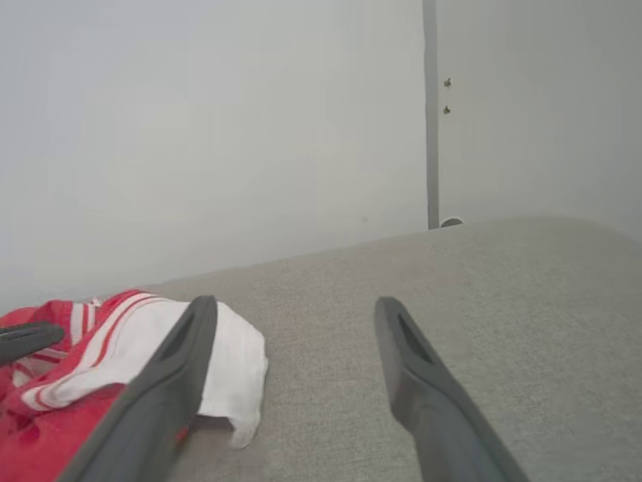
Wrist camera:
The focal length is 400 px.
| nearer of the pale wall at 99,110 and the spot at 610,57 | the pale wall at 99,110 |
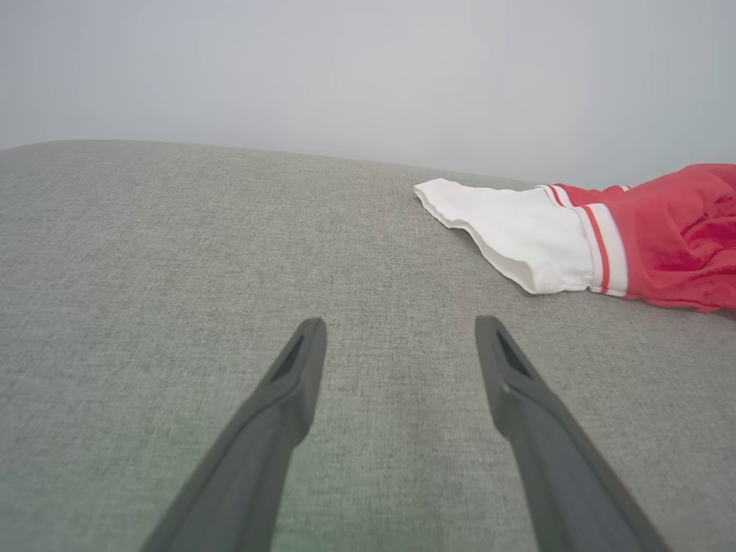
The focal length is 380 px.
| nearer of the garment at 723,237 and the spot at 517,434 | the spot at 517,434 |
